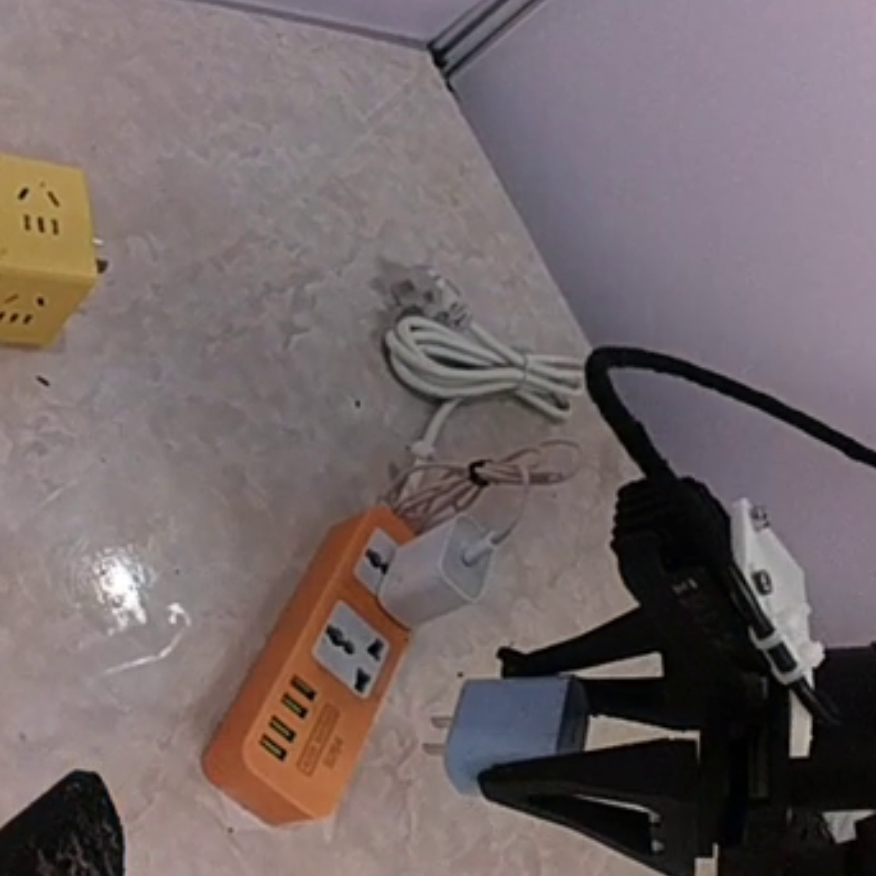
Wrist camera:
If a scanner read the photo column by column starting from the left, which would it reach first: the white plug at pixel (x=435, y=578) or the orange power strip?
the orange power strip

In the camera image, which one lacks the other on its right side: the white plug or the yellow cube adapter?
the white plug

If the robot exchanged the positions of the orange power strip and the yellow cube adapter, would the orange power strip appear on the left or right of the yellow cube adapter?
left

